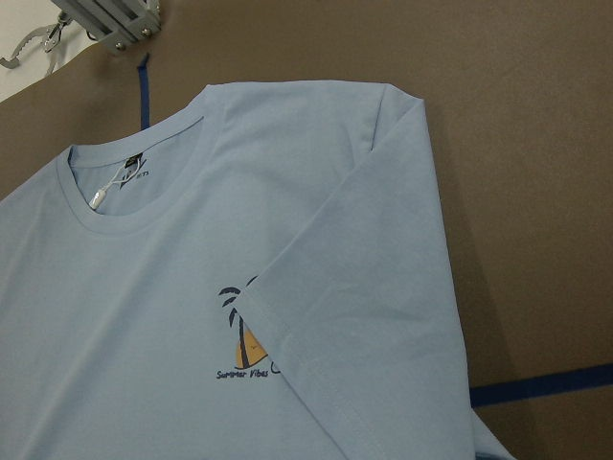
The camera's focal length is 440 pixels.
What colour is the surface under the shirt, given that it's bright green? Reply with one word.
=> Brown
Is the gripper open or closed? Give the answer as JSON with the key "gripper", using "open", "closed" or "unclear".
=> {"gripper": "unclear"}
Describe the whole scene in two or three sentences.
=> A light blue garment with a small printed design lies on a brown surface, with one sleeve folded across its front. Strips of dark blue tape mark the surface, and some metal hardware is visible at the top left.
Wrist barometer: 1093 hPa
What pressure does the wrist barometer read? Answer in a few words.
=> 1093 hPa
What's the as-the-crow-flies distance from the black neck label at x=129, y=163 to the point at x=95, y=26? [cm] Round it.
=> 14 cm
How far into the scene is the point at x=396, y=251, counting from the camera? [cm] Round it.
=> 28 cm
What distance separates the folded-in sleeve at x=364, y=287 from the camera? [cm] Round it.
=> 28 cm
